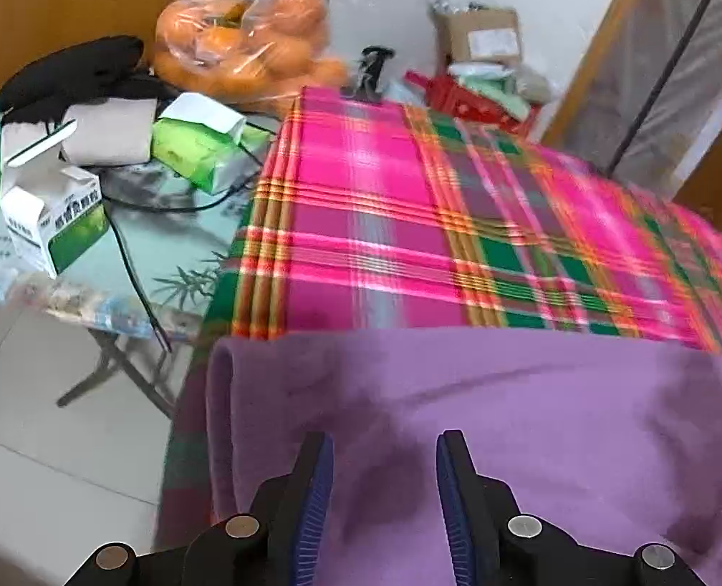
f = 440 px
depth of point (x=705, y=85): 1.242 meters
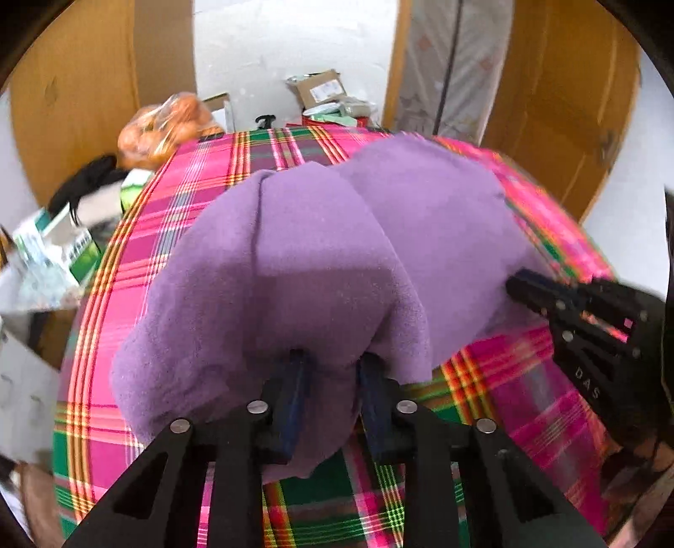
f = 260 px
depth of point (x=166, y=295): 0.100 meters
